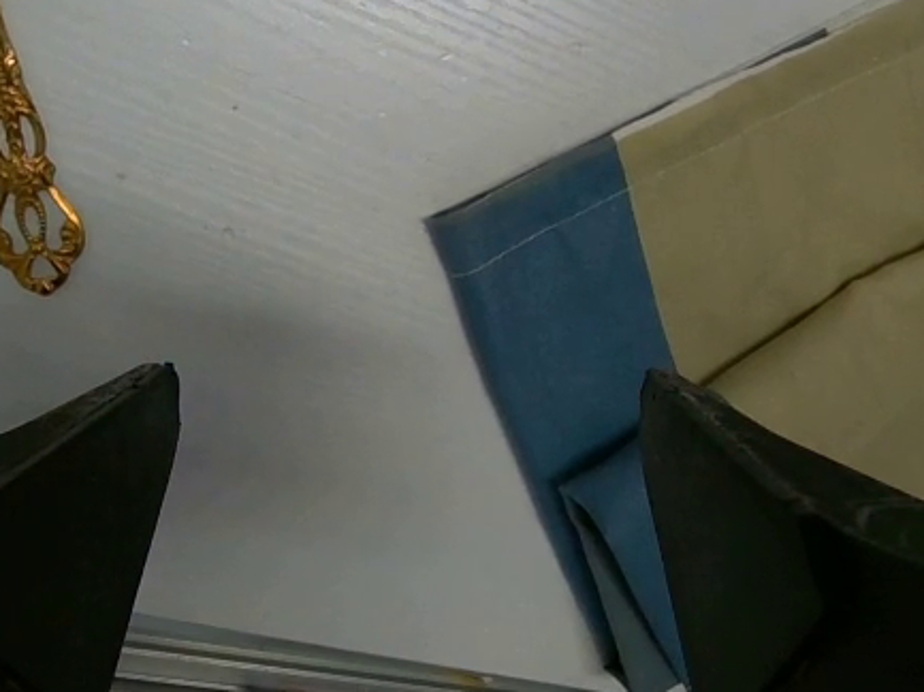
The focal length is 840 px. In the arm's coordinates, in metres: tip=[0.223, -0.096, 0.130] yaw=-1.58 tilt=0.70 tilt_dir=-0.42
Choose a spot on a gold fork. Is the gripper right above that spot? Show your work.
Gold fork: pixel (16, 135)
Going straight down, the gripper lands at: (299, 257)
Gap right in the image ≈ -0.076 m
Gap up in the image ≈ 0.039 m
Image right, in the arm's axes = (cos(yaw), sin(yaw)) = (cos(-1.58), sin(-1.58)) = (-0.009, -1.000)
Image up, in the arm's axes = (-sin(yaw), cos(yaw)) = (1.000, -0.009)
Move = gap right · image right + gap up · image up = -0.076 · (-0.009, -1.000) + 0.039 · (1.000, -0.009) = (0.040, 0.076) m
Target = tip + move = (0.223, -0.096) + (0.040, 0.076) = (0.263, -0.020) m
Length of the move = √(0.040² + 0.076²) = 0.086 m
Lined up (within 0.02 m)? 0.086 ≥ 0.02, so no
